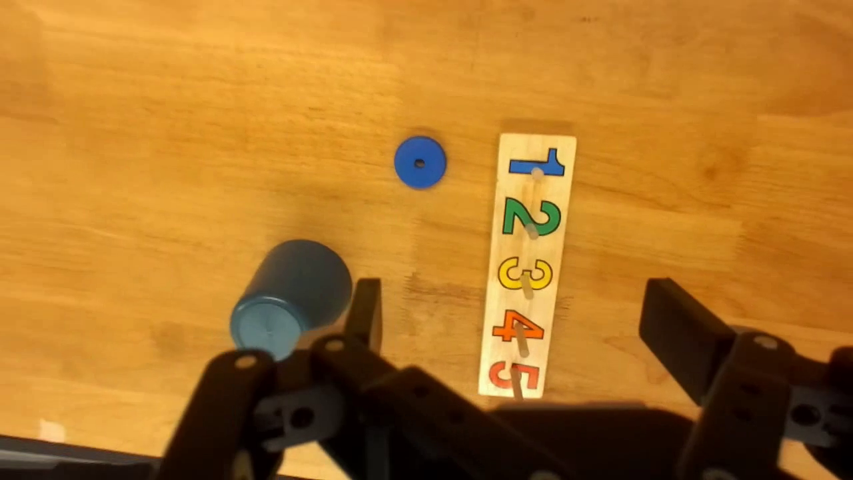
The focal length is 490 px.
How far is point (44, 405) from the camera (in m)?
0.467
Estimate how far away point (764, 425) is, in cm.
8.2
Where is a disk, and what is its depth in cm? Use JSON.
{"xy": [420, 177], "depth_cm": 36.7}
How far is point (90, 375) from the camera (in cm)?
45.1
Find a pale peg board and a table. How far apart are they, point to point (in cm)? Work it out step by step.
Pale peg board: pixel (526, 249), depth ~ 37.8 cm
Table: pixel (200, 134), depth ~ 37.3 cm
Gap across the image ~ 26.5 cm
Depth gap = 37.8 - 37.3 = 0.5 cm
Straight-line distance = sqrt(gap across the image**2 + depth gap**2) = sqrt(26.5**2 + 0.5**2) = 26.5 cm
